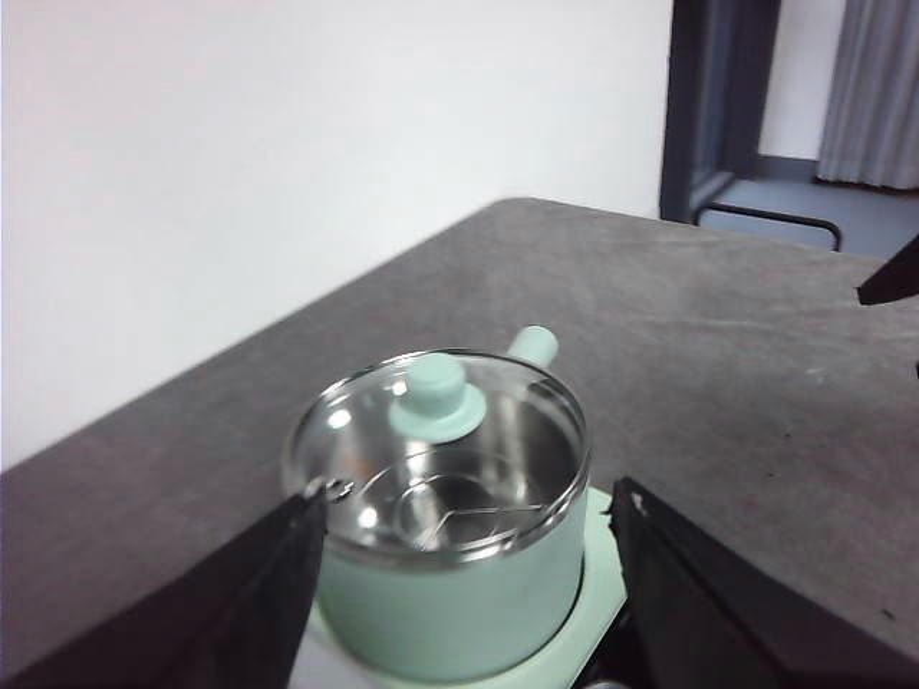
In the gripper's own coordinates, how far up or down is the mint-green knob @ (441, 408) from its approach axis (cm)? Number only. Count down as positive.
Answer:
6.9
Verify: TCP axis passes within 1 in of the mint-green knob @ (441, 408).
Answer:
no
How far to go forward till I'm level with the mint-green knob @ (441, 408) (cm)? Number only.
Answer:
18.1
